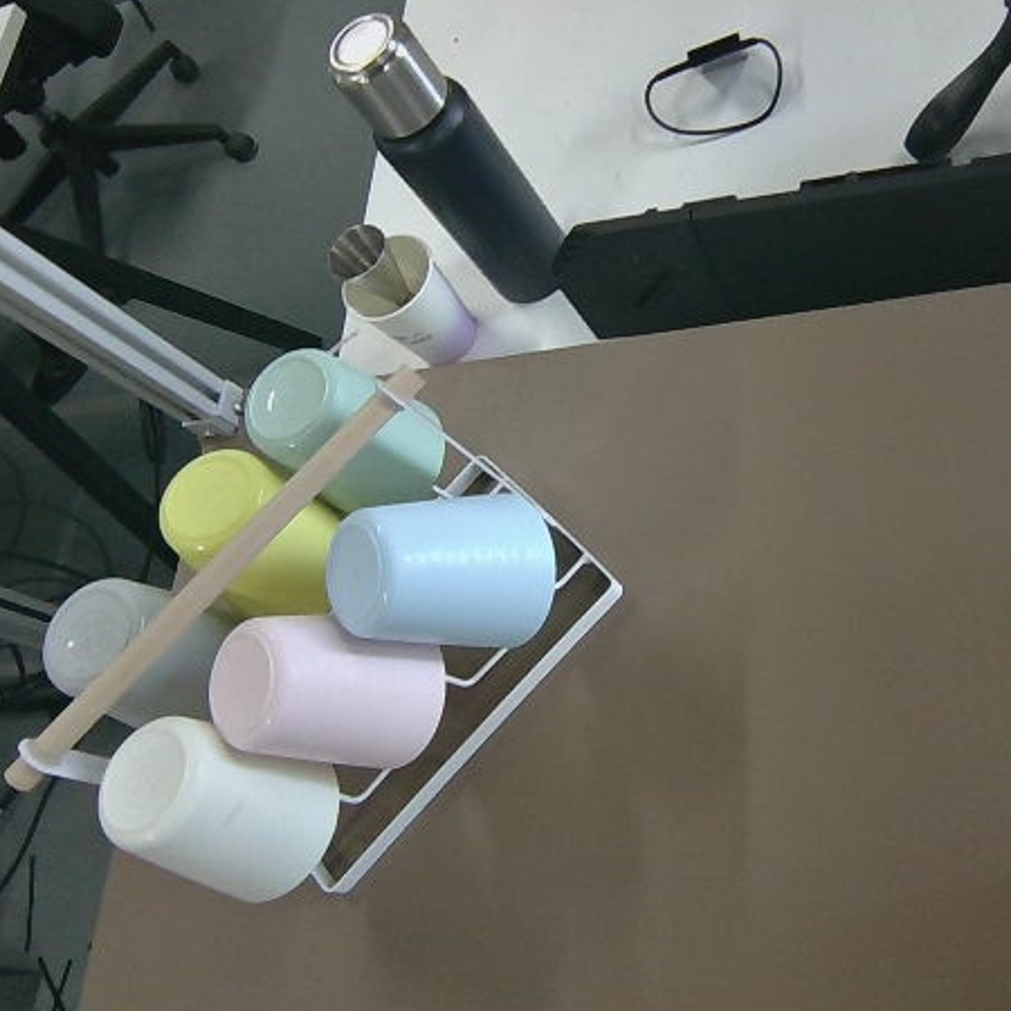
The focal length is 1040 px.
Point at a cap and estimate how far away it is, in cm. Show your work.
Position in the image: (383, 68)
Edges: (353, 102), (421, 47)
Size in pixels = √((421 − 353)² + (102 − 47)²) = 87 px
Actual size ≈ 5.4 cm
Depth = focal length × actual size / size in pixels = 1040 × 5.4 / 87 = 64.6 cm
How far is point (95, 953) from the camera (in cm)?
60.7
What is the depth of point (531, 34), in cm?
94.9
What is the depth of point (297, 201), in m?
2.159
